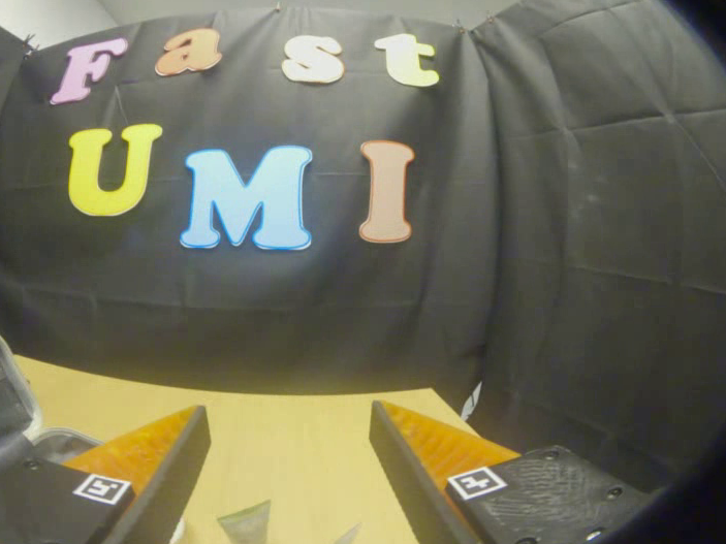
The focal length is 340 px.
**What's the distance from my viewpoint to point (532, 147) (cm)? Tell me briefly.**
Depth: 83.8 cm.

**I'd like the distance from the camera to point (76, 314). Measure in cm. Tell me briefly.**
Estimated at 68.7 cm.

**Does point (237, 198) sit beyond the 60 cm mark from the camera? Reply YES or NO.**
YES

**Which sits in front relative to the camera, point (215, 305) or point (487, 227)? Tell me briefly.**
Point (215, 305) is closer to the camera.

**Distance from point (487, 227) to point (215, 305) (cm)? Tell me briefly.**
That's roughly 80.0 cm.

**Taking 100 cm as the threshold, is point (301, 422) beyond it from the camera? Reply YES or NO.**
NO

**depth of point (93, 68)
Measure in cm. Tell me briefly.**
The camera is 65.4 cm from point (93, 68).

